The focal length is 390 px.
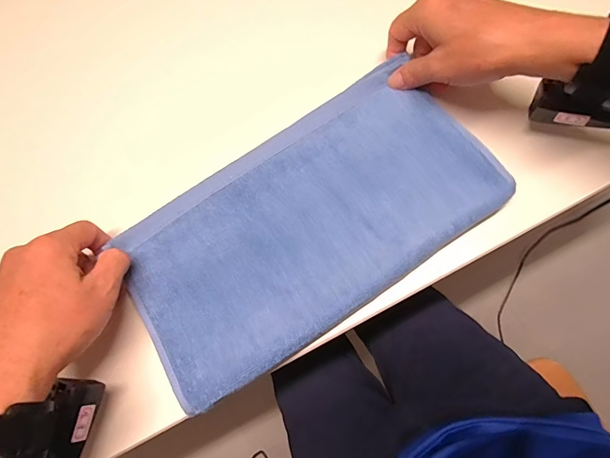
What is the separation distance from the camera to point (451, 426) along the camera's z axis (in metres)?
0.46

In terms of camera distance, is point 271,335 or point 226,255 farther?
point 226,255

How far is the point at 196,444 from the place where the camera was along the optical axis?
0.93m

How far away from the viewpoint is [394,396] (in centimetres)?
55.6

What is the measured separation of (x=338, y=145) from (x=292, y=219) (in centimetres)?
8.2

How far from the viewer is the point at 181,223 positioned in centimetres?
35.9

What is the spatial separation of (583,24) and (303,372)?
0.47m

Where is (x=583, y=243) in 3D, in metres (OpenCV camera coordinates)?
(0.999, 0.051, 1.374)

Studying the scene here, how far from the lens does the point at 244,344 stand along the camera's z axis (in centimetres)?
31.6

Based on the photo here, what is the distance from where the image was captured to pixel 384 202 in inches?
13.86

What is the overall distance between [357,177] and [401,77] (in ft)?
0.36

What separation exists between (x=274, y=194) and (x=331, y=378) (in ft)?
1.01

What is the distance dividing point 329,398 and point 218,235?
12.13 inches

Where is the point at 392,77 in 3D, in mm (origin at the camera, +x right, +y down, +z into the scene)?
(85, -146, 386)

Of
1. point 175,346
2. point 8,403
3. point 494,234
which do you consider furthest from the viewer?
point 494,234

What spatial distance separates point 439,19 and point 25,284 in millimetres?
359

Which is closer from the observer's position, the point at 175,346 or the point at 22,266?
the point at 22,266

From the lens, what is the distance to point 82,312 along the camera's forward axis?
10.99 inches

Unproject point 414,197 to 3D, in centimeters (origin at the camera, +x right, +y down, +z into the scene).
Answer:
(9.8, -2.8, 35.0)

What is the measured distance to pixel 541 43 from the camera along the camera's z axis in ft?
0.92

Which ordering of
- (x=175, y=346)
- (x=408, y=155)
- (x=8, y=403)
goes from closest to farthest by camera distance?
1. (x=8, y=403)
2. (x=175, y=346)
3. (x=408, y=155)

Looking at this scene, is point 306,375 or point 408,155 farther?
point 306,375

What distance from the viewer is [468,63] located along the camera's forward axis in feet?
1.00
